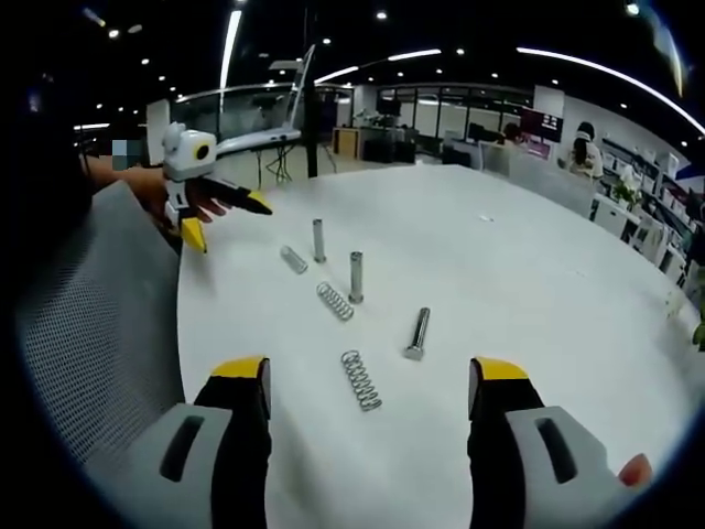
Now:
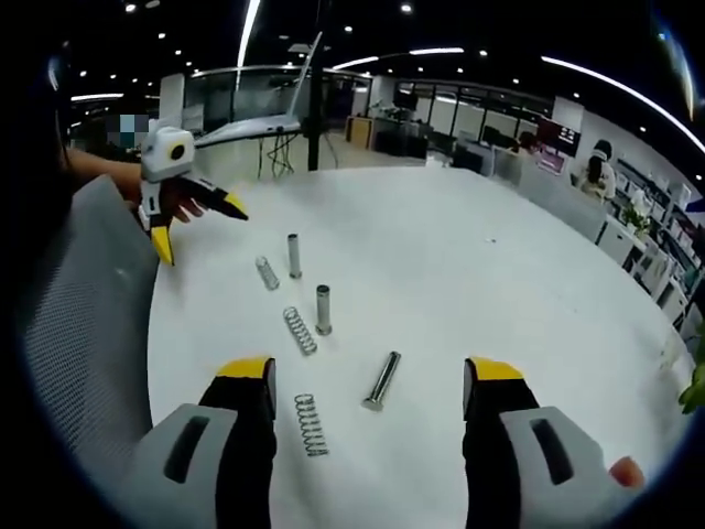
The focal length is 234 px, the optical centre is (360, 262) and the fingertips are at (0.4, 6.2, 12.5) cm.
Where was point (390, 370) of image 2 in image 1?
[424, 323]
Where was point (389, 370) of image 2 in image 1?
[423, 322]
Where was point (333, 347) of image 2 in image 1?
[367, 312]
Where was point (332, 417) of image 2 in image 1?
[378, 369]
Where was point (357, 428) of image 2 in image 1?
[402, 378]
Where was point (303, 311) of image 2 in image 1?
[334, 285]
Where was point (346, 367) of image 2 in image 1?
[383, 326]
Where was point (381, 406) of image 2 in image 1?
[422, 353]
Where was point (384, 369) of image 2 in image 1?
[420, 321]
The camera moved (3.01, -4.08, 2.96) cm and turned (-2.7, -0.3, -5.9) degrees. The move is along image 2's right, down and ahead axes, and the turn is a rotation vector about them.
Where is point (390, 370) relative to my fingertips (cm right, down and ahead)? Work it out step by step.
In image 1: (424, 323)
Lens distortion: too large to triangulate
Depth by eye ≈ 18.9 cm
Right of the camera ≈ 2.6 cm
Down from the camera ≈ 9.5 cm
From the fingertips = (right, down, depth) − fingertips = (2.6, 9.5, 18.9) − (0.4, 6.2, 12.5) = (2.2, 3.3, 6.4) cm
Between the fingers? no
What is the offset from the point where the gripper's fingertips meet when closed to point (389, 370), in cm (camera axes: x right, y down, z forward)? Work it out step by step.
In image 1: (423, 322)
Lens distortion: too large to triangulate
Depth by eye ≈ 18.9 cm
Right of the camera ≈ 2.5 cm
Down from the camera ≈ 9.5 cm
From the fingertips = (right, down, depth) − fingertips = (2.5, 9.5, 18.9) − (0.4, 6.2, 12.5) = (2.1, 3.3, 6.4) cm
Between the fingers? no
